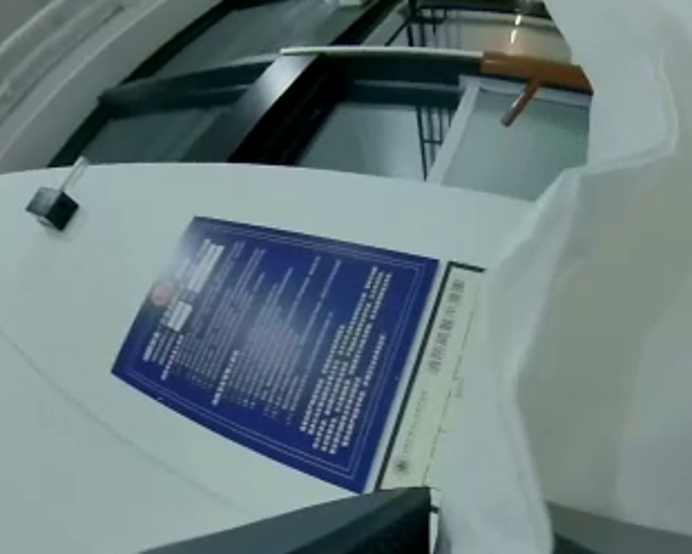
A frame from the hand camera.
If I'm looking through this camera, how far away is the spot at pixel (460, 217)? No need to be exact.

18 inches

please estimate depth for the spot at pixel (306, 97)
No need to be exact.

55 inches

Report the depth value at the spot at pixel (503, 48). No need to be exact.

52 inches

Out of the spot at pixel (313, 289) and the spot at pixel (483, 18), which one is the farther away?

the spot at pixel (483, 18)

